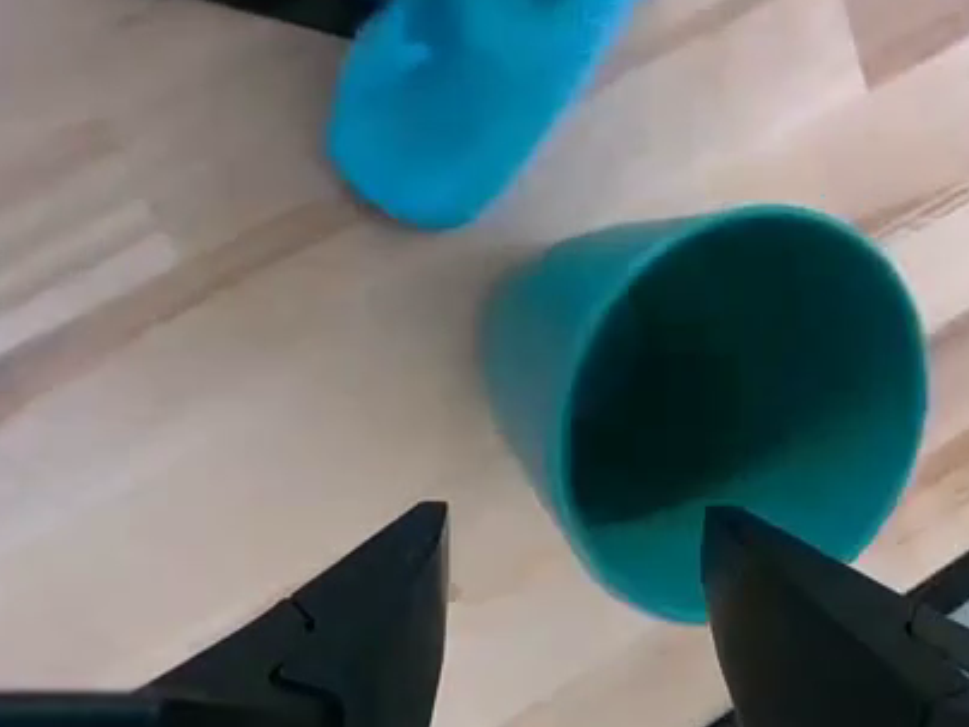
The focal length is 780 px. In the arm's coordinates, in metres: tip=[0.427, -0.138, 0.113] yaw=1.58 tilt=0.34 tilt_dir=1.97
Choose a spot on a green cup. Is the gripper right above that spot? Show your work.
Green cup: at (701, 341)
Where the gripper would land: (423, 386)
Error right in the image ≈ 0.071 m
Error up in the image ≈ 0.013 m
Image right, in the arm's axes = (cos(yaw), sin(yaw)) = (cos(1.58), sin(1.58)) = (-0.009, 1.000)
Image up, in the arm's axes = (-sin(yaw), cos(yaw)) = (-1.000, -0.009)
Move = error right · image right + error up · image up = 0.071 · (-0.009, 1.000) + 0.013 · (-1.000, -0.009) = (-0.014, 0.071) m
Target = tip + move = (0.427, -0.138) + (-0.014, 0.071) = (0.413, -0.067) m
Distance to move = √((-0.014)² + 0.071²) = 0.072 m
Lined up (within 0.02 m)? 0.072 ≥ 0.02, so no
